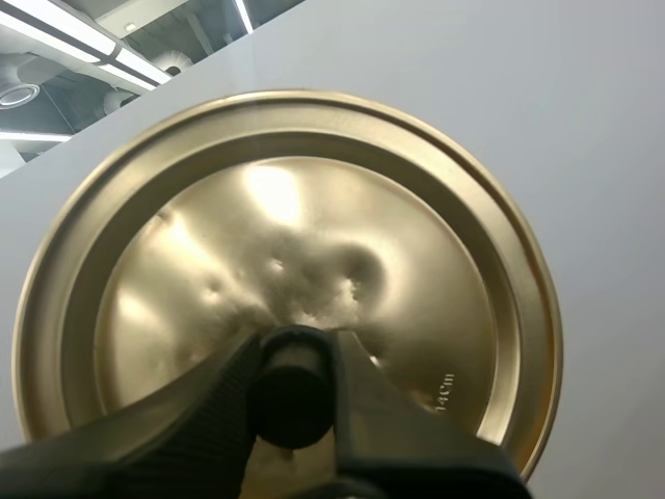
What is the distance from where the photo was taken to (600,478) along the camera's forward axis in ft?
1.470

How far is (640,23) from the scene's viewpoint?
39.2 cm

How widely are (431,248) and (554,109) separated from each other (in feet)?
0.916

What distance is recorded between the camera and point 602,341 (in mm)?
418

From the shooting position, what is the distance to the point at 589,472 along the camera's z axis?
447 millimetres

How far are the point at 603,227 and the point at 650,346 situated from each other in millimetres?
150

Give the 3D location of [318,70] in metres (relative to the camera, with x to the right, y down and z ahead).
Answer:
(-0.021, -0.176, 0.397)

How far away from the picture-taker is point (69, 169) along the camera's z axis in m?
0.393

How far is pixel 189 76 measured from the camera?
39.8 cm

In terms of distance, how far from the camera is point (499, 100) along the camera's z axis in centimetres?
39.1

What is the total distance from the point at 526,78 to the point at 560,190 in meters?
0.115

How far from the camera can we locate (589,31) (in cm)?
39.2

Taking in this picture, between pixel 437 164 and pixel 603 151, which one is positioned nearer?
pixel 437 164

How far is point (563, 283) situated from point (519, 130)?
0.514ft

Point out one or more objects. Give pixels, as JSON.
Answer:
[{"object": "gold lid", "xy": [416, 260]}]

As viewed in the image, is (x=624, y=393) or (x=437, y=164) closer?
(x=437, y=164)

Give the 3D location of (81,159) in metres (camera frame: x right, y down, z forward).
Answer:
(-0.254, -0.088, 0.394)
